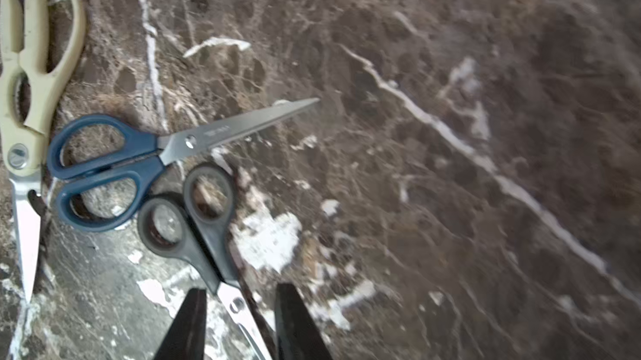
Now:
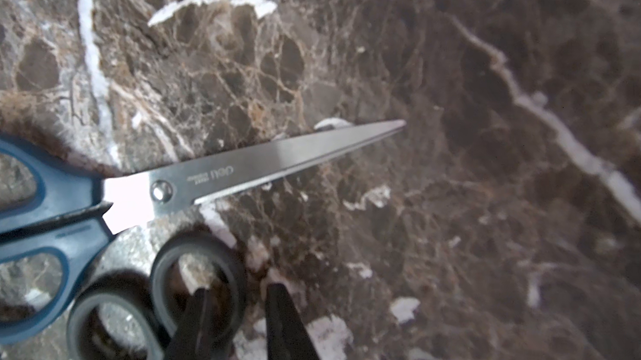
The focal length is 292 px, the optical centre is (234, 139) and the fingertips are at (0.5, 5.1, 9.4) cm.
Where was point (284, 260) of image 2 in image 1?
[259, 181]
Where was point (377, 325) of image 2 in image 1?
[315, 217]
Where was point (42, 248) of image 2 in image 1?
[126, 174]
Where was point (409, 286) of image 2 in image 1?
[331, 193]
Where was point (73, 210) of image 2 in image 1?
[144, 153]
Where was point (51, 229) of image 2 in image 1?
[131, 163]
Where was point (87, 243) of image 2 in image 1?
[151, 170]
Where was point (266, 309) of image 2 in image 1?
[250, 210]
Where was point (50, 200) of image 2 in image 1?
[132, 147]
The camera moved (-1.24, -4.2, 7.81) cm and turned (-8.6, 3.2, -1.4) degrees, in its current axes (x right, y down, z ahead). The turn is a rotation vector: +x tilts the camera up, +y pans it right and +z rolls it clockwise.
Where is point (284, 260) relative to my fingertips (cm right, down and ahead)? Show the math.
Same point in image 1: (259, 181)
Lens distortion: small
With the camera's turn undone = (259, 181) rotated by (8.6, -3.2, 1.4) degrees = (242, 137)
Parallax in y = 137 − 260 = -123 px
Pixels from centre = 137 − 139 = -2 px
Depth = (focal length × move down − pixels from centre × move ahead) ÷ parallax = (292 × (-4.2) − (-2) × 7.81) ÷ (-123) = (-1226.4 − (-15.62)) ÷ (-123) = -1210.78 ÷ (-123) = 9.8 cm
Right of the camera ≈ 1.7 cm
Down from the camera ≈ 3.8 cm
From the fingertips = (right, down, depth) − fingertips = (1.7, 3.8, 9.8) − (0.5, 5.1, 9.4) = (1.2, -1.3, 0.4) cm
Would the fingertips close on that exact spot? maybe
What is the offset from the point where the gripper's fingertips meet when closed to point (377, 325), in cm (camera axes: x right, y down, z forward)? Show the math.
Same point in image 1: (315, 217)
Lens distortion: small
With the camera's turn undone = (315, 217) rotated by (8.6, -3.2, 1.4) degrees = (294, 172)
Parallax in y = 172 − 325 = -153 px
Pixels from centre = 172 − 139 = 33 px
Depth = (focal length × move down − pixels from centre × move ahead) ÷ parallax = (292 × (-4.2) − 33 × 7.81) ÷ (-153) = (-1226.4 − 257.73) ÷ (-153) = -1484.13 ÷ (-153) = 9.7 cm
Right of the camera ≈ 4.8 cm
Down from the camera ≈ 5.8 cm
From the fingertips = (right, down, depth) − fingertips = (4.8, 5.8, 9.7) − (0.5, 5.1, 9.4) = (4.3, 0.7, 0.3) cm
Would the fingertips close on that exact spot? maybe
